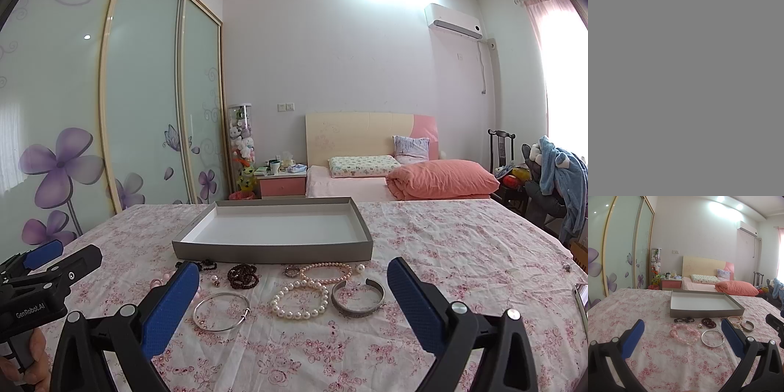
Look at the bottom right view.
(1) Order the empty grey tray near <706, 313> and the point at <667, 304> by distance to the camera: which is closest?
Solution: the empty grey tray near <706, 313>
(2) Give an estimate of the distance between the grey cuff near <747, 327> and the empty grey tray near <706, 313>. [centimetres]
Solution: 18.0 cm
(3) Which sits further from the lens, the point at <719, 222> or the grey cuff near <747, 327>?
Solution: the point at <719, 222>
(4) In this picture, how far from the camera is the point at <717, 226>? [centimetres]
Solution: 197.8 cm
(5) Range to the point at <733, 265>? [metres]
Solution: 2.419 m
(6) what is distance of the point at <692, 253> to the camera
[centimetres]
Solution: 222.2 cm
